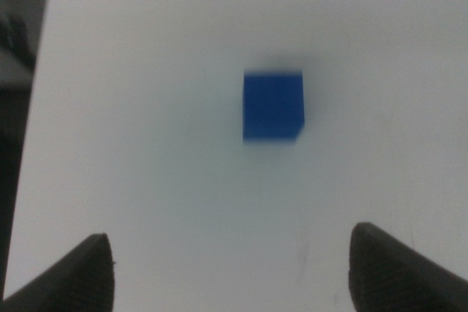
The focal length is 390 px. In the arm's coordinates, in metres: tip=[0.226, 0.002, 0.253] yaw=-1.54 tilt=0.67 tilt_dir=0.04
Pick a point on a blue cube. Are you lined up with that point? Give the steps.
Blue cube: pixel (274, 106)
Spot straight below the gripper: (235, 264)
Gap right in the picture ≈ 0.036 m
Gap up in the picture ≈ 0.116 m
Picture right, in the arm's axes = (cos(yaw), sin(yaw)) = (cos(-1.54), sin(-1.54)) = (0.031, -1.000)
Picture up, in the arm's axes = (-sin(yaw), cos(yaw)) = (1.000, 0.031)
Move = gap right × picture right + gap up × picture up = 0.036 × (0.031, -1.000) + 0.116 × (1.000, 0.031) = (0.117, -0.032) m
Goal = tip + move = (0.226, 0.002) + (0.117, -0.032) = (0.343, -0.030) m
Distance to move = √(0.117² + (-0.032)²) = 0.121 m
Lined up (within 0.02 m)? 0.121 ≥ 0.02, so no
